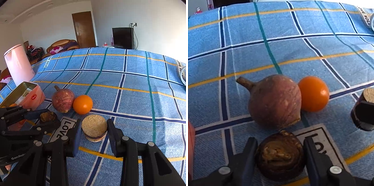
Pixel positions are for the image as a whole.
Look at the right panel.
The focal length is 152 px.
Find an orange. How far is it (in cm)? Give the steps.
Location: (313, 94)
Edge pixels: (312, 76), (317, 112)
Span in the image = sqrt((317 - 312)**2 + (112 - 76)**2) = 36 px
Real span ~ 3.7 cm
Distance = focal length * real span / span in the image = 152 * 3.7 / 36 = 15.6 cm
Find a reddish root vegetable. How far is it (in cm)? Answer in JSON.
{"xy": [275, 101], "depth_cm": 11.7}
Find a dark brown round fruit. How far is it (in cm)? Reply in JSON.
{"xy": [281, 158], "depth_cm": 9.6}
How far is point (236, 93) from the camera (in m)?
0.176
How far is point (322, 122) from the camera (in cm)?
15.0
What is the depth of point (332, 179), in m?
0.071
